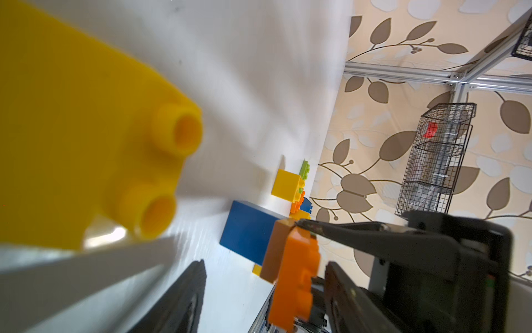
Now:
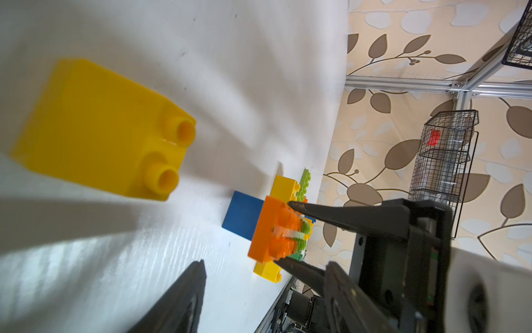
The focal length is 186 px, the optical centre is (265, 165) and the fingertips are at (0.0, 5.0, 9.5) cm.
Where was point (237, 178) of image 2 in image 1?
[236, 180]
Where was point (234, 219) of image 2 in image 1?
[234, 239]
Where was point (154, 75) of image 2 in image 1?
[135, 37]
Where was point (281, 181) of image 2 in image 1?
[284, 176]
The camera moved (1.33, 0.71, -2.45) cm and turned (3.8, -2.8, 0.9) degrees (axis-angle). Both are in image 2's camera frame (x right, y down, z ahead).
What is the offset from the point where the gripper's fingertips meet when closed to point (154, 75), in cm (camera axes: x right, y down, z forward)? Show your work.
Match in image 1: (135, 37)
Lens distortion: small
Corrected for the turn = (135, 37) rotated by (-3.8, 2.8, -0.9) degrees = (151, 60)
Disparity in y = 60 - 75 = -15 px
Pixels from centre = 60 - 165 = -105 px
Depth = (focal length · move down - pixels from centre · move ahead) / disparity = (186 · 0.71 - (-105) · (-2.45)) / (-15) = (132.06 - 257.25) / (-15) = -125.19 / (-15) = 8.3 cm
Right of the camera ≈ -5.0 cm
Down from the camera ≈ -3.8 cm
From the fingertips = (right, down, depth) - fingertips = (-5.0, -3.8, 8.3) - (0.0, 5.0, 9.5) = (-5.0, -8.8, -1.2) cm
Is that point where the fingertips would close? no
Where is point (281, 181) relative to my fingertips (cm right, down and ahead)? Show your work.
Match in image 1: (284, 176)
Lens distortion: small
Corrected for the turn = (284, 176) rotated by (-3.8, 2.8, -0.9) degrees = (294, 188)
Disparity in x = 294 - 281 = 13 px
Pixels from centre = 294 - 265 = 29 px
Depth = (focal length · move right - pixels from centre · move ahead) / disparity = (186 · 1.33 - 29 · (-2.45)) / 13 = (247.38 - (-71.05)) / 13 = 318.43 / 13 = 24.5 cm
Right of the camera ≈ 2.1 cm
Down from the camera ≈ 1.9 cm
From the fingertips = (right, down, depth) - fingertips = (2.1, 1.9, 24.5) - (0.0, 5.0, 9.5) = (2.1, -3.1, 15.0) cm
Is that point where the fingertips would close? no
